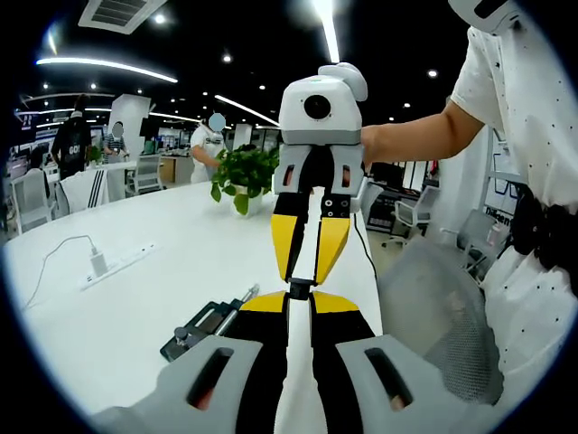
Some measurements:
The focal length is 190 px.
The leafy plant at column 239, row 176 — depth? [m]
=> I'd say 0.730 meters.
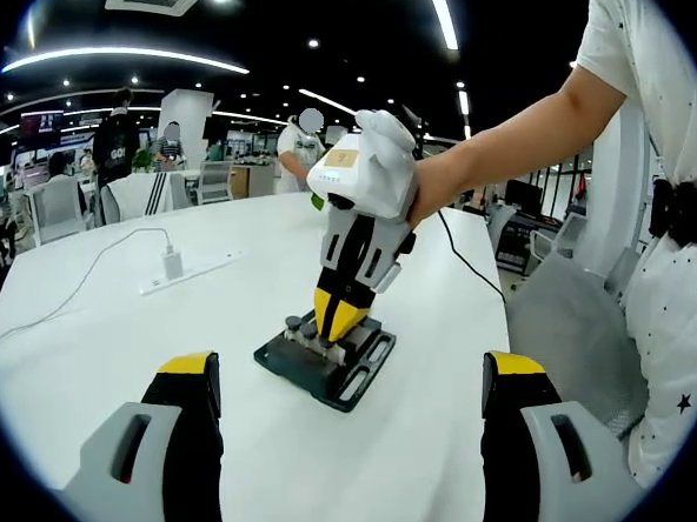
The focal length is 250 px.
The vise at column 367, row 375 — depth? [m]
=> I'd say 0.274 meters.
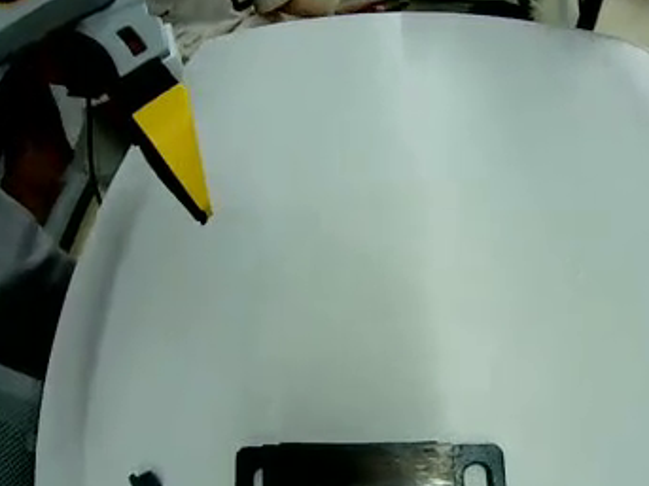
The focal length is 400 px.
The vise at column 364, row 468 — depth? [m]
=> I'd say 0.139 meters.
